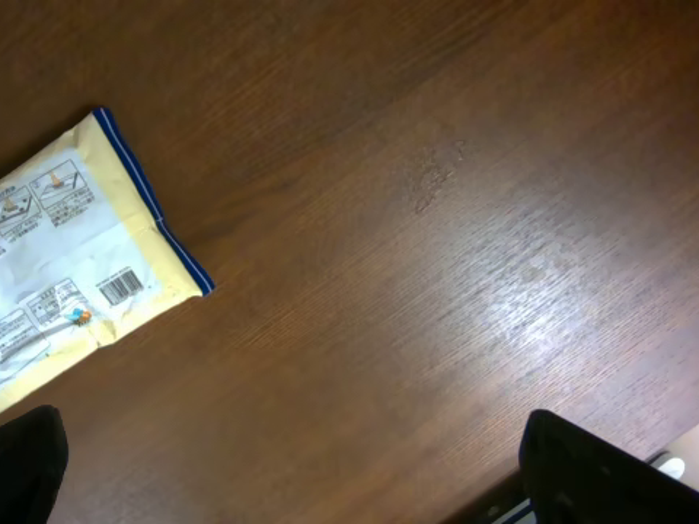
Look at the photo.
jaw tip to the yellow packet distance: 27.4 cm.
